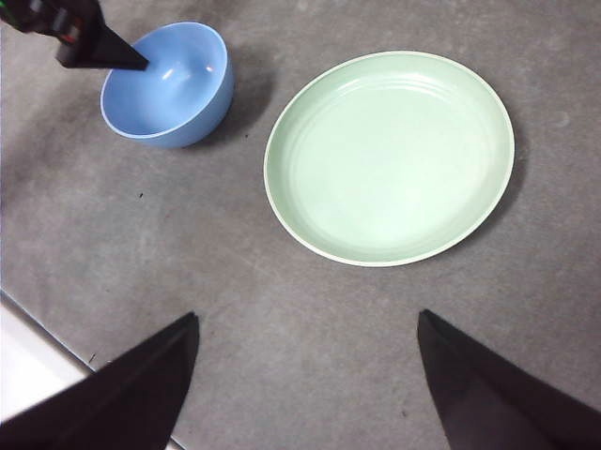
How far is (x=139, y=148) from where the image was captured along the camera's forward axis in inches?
17.86

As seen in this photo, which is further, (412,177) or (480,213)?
(412,177)

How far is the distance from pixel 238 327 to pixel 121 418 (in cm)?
26.9

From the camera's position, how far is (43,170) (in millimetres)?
478

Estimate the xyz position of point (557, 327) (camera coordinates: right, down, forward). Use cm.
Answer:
(16.7, 7.0, 28.5)

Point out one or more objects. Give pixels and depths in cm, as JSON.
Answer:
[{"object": "blue bowl", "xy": [170, 84], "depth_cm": 45.5}, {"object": "pale strip", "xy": [33, 360], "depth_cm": 38.4}, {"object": "green plate", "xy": [390, 155], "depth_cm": 36.5}]

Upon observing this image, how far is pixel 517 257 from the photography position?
12.19 inches

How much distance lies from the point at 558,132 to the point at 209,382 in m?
0.339

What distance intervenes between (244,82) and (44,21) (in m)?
0.182

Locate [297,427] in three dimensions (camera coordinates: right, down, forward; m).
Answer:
(-0.008, 0.146, 0.304)

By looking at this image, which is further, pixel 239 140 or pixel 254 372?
pixel 239 140

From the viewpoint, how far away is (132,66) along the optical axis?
425mm

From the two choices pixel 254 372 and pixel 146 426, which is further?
pixel 254 372

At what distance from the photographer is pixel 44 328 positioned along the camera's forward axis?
0.396 m

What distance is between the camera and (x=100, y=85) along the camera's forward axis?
0.511 metres

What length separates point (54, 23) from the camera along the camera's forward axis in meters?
0.347

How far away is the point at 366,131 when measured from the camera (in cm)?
38.0

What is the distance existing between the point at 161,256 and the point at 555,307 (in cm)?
32.1
